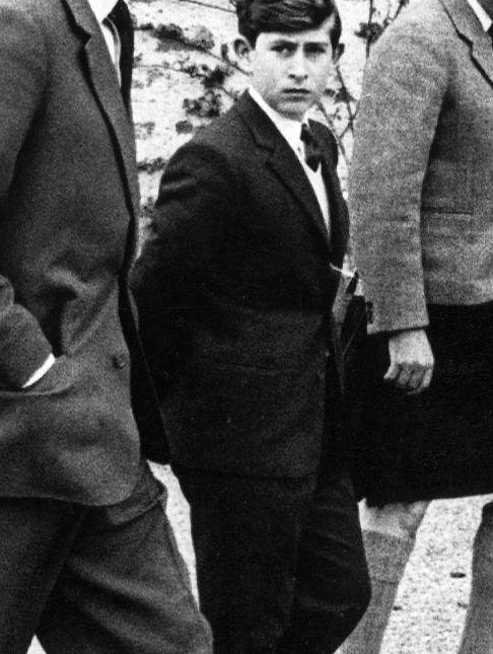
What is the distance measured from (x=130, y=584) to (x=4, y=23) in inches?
31.6

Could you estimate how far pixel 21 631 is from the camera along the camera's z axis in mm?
2982

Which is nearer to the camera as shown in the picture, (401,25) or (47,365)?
(47,365)

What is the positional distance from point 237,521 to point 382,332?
0.69 metres

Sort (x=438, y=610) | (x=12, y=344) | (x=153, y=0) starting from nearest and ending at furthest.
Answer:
(x=12, y=344) < (x=438, y=610) < (x=153, y=0)

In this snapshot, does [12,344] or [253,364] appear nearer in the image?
[12,344]

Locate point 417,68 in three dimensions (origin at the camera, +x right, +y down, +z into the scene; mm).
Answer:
(334, -506, 4201)

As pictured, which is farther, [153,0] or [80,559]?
[153,0]

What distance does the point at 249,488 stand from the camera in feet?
12.0

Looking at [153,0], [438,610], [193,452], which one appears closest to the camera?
[193,452]

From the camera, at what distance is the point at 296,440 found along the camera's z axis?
368 cm

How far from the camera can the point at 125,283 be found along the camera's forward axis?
308 centimetres

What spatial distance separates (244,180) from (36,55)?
877 mm

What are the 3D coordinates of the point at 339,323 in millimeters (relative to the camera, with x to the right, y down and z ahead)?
(167, -5, 3849)

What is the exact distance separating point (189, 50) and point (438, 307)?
18.5 feet

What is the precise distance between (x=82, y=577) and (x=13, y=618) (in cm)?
12

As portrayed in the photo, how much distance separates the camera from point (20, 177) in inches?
114

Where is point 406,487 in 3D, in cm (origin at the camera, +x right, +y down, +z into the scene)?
(32, 33, 432)

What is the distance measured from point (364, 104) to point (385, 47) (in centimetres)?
12

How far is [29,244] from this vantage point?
2.90 m

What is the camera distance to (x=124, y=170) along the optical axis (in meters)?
2.99

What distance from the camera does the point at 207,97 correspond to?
32.1ft

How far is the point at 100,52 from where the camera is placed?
2963 mm
